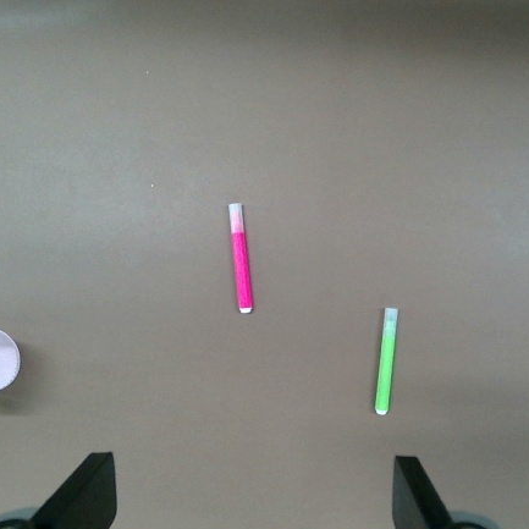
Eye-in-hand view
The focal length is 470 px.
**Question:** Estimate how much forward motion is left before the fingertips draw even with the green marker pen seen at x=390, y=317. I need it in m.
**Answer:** Approx. 0.414 metres.

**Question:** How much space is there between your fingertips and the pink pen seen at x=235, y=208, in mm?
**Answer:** Approx. 443 millimetres.

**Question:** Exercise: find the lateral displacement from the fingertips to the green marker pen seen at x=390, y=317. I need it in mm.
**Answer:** 135 millimetres to the right.

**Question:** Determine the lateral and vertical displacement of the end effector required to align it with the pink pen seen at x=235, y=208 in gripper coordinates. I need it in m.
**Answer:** 0.053 metres to the left, then 0.116 metres up.

